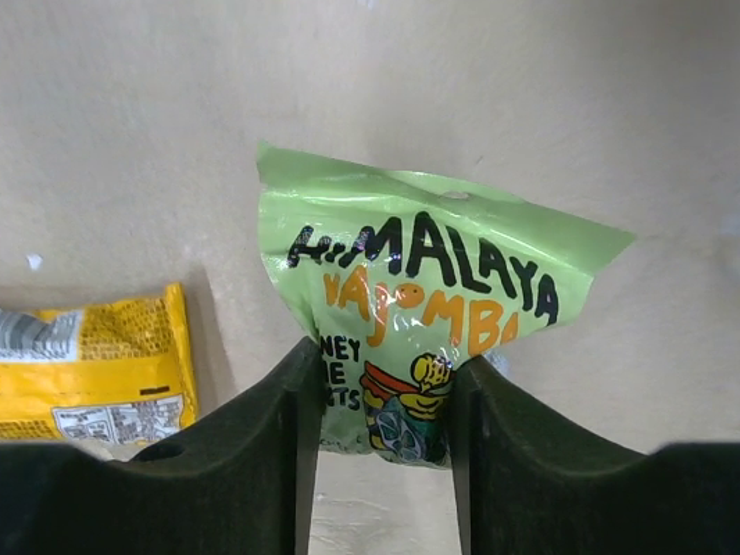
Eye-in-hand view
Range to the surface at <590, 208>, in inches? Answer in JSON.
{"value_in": 7.7}
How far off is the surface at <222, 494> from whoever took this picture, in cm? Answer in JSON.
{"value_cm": 5.8}
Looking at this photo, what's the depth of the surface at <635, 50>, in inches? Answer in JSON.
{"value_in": 7.2}
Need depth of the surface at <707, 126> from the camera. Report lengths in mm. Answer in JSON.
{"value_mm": 188}
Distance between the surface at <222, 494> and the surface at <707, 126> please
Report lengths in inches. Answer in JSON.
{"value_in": 8.0}
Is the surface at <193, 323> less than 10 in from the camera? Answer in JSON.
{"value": true}
